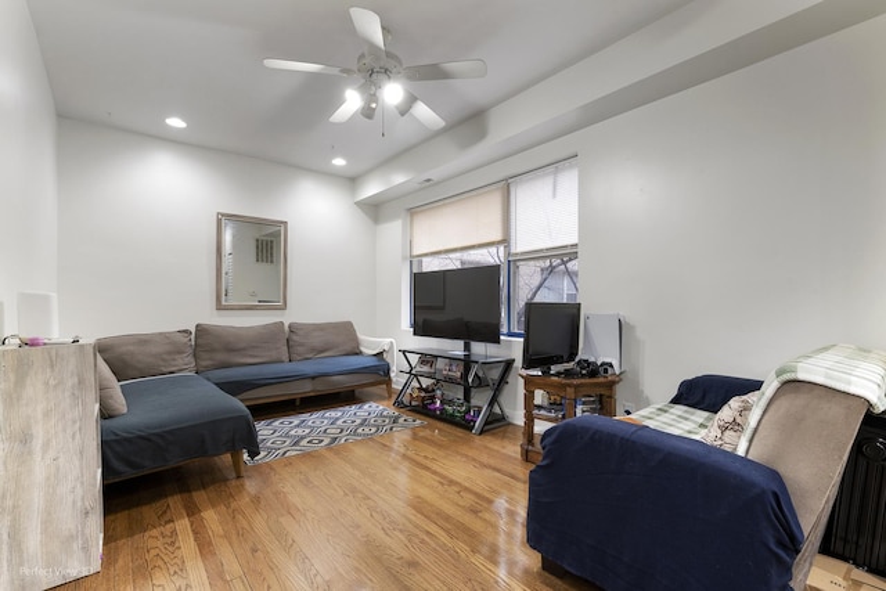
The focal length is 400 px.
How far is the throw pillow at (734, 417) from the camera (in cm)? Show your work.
Edges: (754, 391), (728, 451)
Actual size: about 25.8 cm
Apparent size = sqrt((754 - 728)^2 + (451 - 391)^2) = 65 px
Distance from the camera = focal length * actual size / apparent size = 400 * 25.8 / 65 = 158.8 cm
